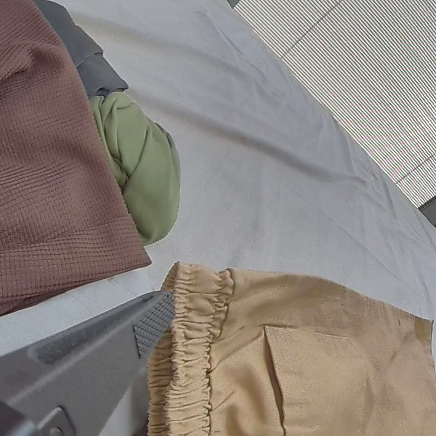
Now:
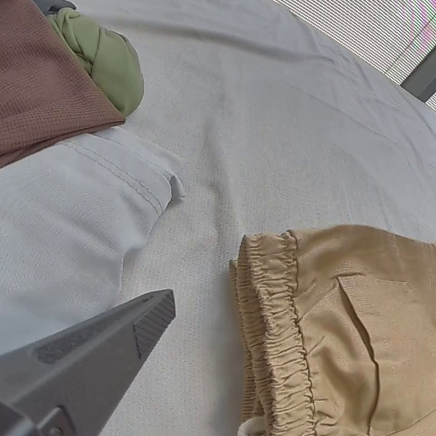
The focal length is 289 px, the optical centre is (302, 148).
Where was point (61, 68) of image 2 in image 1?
[91, 179]
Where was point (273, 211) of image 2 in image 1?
hidden
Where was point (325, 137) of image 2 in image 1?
[347, 284]
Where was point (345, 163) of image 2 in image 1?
hidden
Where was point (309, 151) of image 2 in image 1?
hidden
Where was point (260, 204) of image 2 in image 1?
hidden
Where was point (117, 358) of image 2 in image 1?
on the gripper
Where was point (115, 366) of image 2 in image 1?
on the gripper
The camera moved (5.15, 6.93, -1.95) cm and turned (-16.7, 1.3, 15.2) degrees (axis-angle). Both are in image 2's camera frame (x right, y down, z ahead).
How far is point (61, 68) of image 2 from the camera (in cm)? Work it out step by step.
Match in image 1: (91, 179)
Lens distortion: too large to triangulate
Depth by eye ≈ 17.6 cm
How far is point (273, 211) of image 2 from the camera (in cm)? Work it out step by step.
Match in image 1: hidden, so can't triangulate
Depth by eye ≈ 27.5 cm
